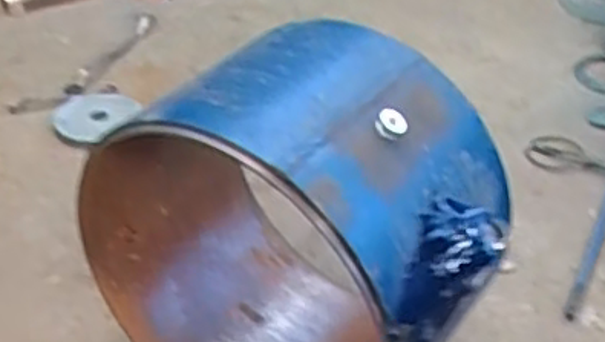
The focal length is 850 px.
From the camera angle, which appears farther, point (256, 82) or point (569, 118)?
point (569, 118)

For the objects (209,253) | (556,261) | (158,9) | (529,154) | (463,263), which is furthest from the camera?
(158,9)

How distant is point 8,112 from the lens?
4.830 feet

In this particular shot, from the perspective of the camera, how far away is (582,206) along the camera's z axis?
1.356m

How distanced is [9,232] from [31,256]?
13.1cm

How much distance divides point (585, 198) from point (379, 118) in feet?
2.216

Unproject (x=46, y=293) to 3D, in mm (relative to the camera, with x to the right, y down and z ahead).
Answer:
(-339, 162, 1143)

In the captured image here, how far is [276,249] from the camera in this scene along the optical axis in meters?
1.157

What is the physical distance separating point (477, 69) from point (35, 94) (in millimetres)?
821

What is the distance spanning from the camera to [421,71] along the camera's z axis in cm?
90.7

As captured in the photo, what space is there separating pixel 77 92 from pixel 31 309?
51.4cm

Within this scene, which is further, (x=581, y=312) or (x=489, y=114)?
(x=489, y=114)

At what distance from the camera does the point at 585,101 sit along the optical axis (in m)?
1.614

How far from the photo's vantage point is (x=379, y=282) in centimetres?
75.1

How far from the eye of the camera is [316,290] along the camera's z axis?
3.779ft

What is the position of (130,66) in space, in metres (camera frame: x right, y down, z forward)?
(-0.343, -0.209, 1.726)

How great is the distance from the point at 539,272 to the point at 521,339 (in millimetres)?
137

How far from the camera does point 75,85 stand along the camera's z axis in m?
1.531

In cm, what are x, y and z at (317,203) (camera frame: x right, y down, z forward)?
(1.4, 2.8, 75.2)

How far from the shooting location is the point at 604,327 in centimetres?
114.5

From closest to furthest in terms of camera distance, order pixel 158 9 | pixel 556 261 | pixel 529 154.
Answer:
pixel 556 261 → pixel 529 154 → pixel 158 9

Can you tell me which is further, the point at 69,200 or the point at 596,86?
the point at 596,86

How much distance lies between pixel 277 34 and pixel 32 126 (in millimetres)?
662
